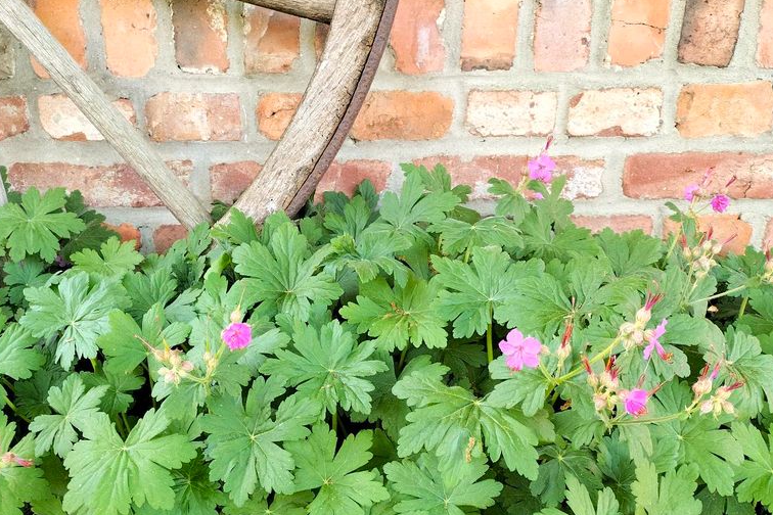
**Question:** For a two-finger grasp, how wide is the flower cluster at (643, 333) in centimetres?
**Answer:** Close to 4 centimetres.

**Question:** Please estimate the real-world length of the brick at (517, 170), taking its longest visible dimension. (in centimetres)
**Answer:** That's around 23 centimetres.

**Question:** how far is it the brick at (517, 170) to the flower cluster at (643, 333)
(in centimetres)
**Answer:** About 45 centimetres apart.

